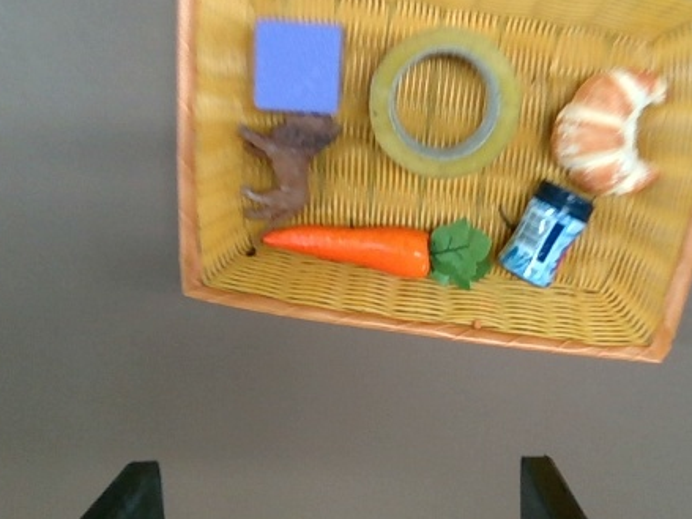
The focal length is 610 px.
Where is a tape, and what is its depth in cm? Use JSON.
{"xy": [465, 156], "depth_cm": 47.4}
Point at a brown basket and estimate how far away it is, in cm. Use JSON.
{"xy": [571, 18], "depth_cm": 46.0}
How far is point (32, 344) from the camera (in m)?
0.569
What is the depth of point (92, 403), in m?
0.582
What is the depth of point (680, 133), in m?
0.458
